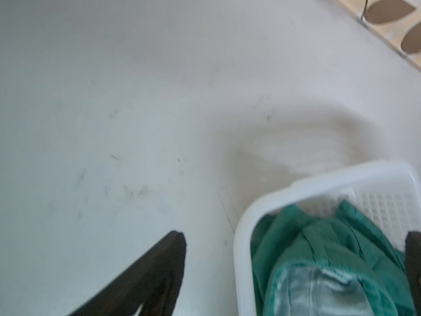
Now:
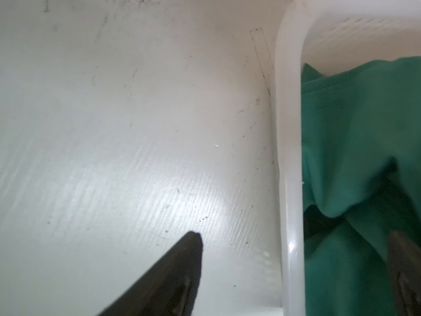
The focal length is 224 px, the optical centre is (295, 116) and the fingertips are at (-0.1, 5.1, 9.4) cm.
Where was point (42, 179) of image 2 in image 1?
out of view
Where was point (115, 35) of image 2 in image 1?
[121, 221]
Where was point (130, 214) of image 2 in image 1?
out of view
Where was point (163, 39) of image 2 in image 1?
[154, 214]
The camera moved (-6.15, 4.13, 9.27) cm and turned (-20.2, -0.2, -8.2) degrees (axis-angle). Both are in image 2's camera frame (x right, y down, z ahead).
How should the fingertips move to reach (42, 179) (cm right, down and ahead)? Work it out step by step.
In image 1: out of view, so can't triangulate
Depth ≈ 14.7 cm
Right of the camera ≈ -16.7 cm
Down from the camera ≈ 3.8 cm
Offset = (right, down, depth) - fingertips = (-16.7, 3.8, 14.7) - (-0.1, 5.1, 9.4) = (-16.6, -1.3, 5.3) cm
Between the fingers? no
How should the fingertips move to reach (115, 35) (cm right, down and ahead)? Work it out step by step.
In image 1: (121, 221)
Lens distortion: small, but non-square pixels can throw off triangulation
Depth ≈ 15.4 cm
Right of the camera ≈ -12.4 cm
Down from the camera ≈ -5.2 cm
Offset = (right, down, depth) - fingertips = (-12.4, -5.2, 15.4) - (-0.1, 5.1, 9.4) = (-12.3, -10.3, 6.0) cm
Between the fingers? no
